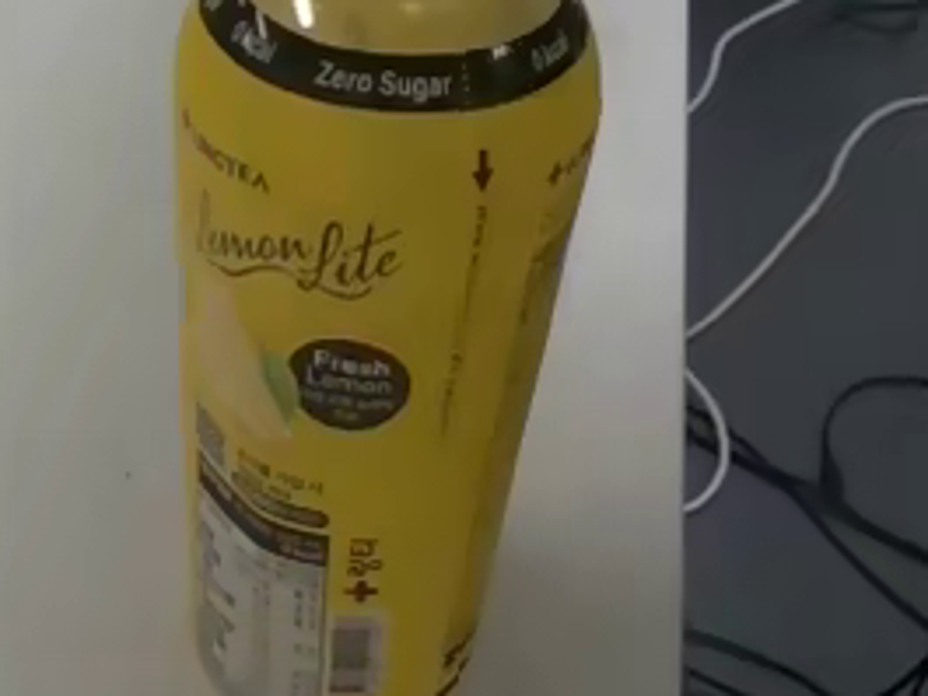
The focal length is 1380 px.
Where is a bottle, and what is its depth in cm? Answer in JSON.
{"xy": [383, 134], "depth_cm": 17.8}
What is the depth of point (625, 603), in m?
0.331
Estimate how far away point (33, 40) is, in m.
0.465
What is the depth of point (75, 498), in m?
0.337
